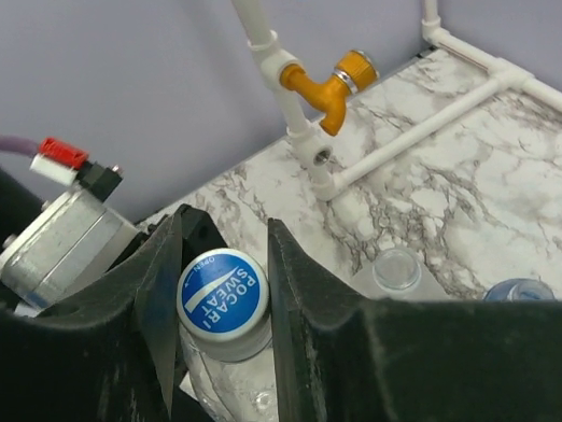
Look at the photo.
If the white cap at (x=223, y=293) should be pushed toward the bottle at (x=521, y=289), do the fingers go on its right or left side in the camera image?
left

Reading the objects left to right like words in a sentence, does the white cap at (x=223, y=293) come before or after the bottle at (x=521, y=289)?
before

